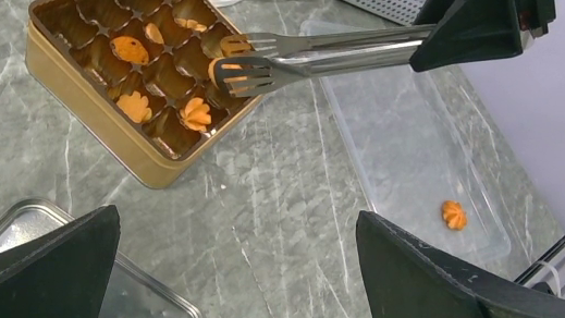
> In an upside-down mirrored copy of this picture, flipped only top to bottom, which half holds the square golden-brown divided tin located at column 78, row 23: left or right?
left
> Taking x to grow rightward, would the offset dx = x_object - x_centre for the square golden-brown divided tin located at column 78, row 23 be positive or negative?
negative
